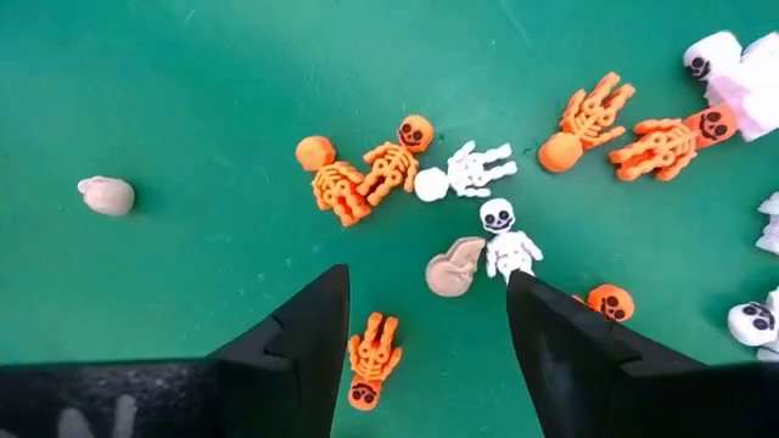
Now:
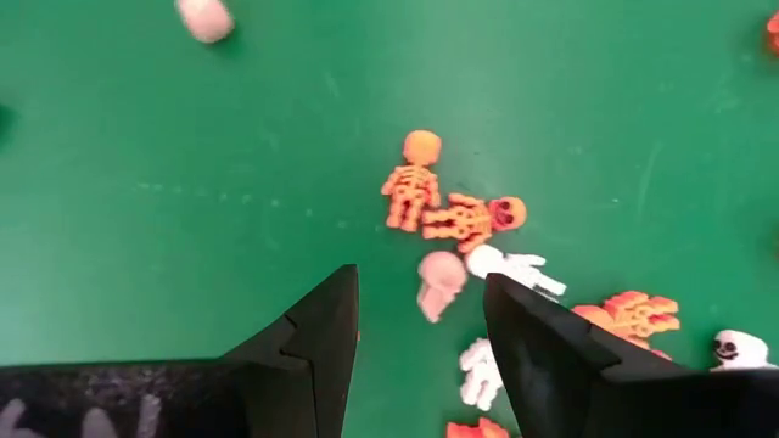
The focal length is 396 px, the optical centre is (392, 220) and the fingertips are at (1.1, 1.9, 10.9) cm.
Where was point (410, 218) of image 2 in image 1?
[353, 206]
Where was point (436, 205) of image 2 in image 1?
[359, 178]
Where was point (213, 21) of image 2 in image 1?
[117, 196]
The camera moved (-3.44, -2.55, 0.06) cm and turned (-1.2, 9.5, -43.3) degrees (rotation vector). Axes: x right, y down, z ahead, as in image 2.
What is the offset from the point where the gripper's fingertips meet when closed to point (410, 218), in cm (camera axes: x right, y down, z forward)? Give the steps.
In image 1: (353, 206)
Lens distortion: small
Without the rotation = (353, 206) rotated by (1.2, -9.5, 43.3) degrees = (315, 150)
Parallax in x = 315 - 410 = -95 px
Pixels from centre = 315 - 392 = -77 px
Depth = (focal length × move right - pixels from centre × move ahead) / parallax = (396 × (-3.44) - (-77) × 0.06) / (-95) = (-1362.24 - (-4.62)) / (-95) = -1357.62 / (-95) = 14.3 cm
Right of the camera = (x - centre x) × depth / focal length = (410 - 392) × 14.3 / 396 = 0.7 cm
Down from the camera = (y - centre y) × depth / focal length = (218 - 220) × 14.3 / 396 = -0.1 cm
Offset = (right, down, depth) - fingertips = (0.7, -0.1, 14.3) - (1.1, 1.9, 10.9) = (-0.4, -2.0, 3.4) cm
Is that point where the fingertips would close? no
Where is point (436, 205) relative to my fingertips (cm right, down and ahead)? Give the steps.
In image 1: (359, 178)
Lens distortion: small
Without the rotation = (359, 178) rotated by (1.2, -9.5, 43.3) degrees = (340, 134)
Parallax in x = 340 - 436 = -96 px
Pixels from centre = 340 - 392 = -52 px
Depth = (focal length × move right - pixels from centre × move ahead) / parallax = (396 × (-3.44) - (-52) × 0.06) / (-96) = (-1362.24 - (-3.12)) / (-96) = -1359.12 / (-96) = 14.2 cm
Right of the camera = (x - centre x) × depth / focal length = (436 - 392) × 14.2 / 396 = 1.6 cm
Down from the camera = (y - centre y) × depth / focal length = (205 - 220) × 14.2 / 396 = -0.5 cm
Offset = (right, down, depth) - fingertips = (1.6, -0.5, 14.2) - (1.1, 1.9, 10.9) = (0.5, -2.4, 3.3) cm
Is that point where the fingertips would close? no
